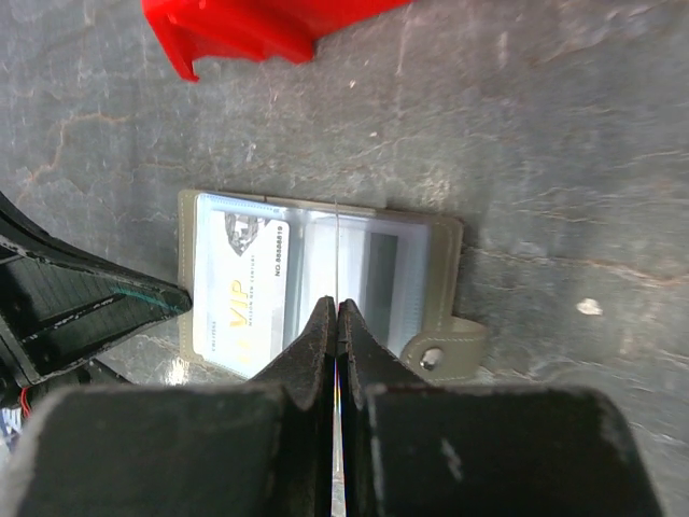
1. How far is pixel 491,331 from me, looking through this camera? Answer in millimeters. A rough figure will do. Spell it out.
one hundred seventy-four millimetres
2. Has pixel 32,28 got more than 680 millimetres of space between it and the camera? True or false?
false
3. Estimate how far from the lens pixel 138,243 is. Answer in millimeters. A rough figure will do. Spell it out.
two hundred eighty-four millimetres
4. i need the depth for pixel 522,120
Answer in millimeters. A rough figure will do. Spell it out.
one hundred sixty millimetres
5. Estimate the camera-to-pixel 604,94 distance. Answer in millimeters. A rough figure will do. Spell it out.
one hundred forty-six millimetres
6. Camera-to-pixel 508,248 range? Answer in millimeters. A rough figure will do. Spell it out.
one hundred sixty-seven millimetres
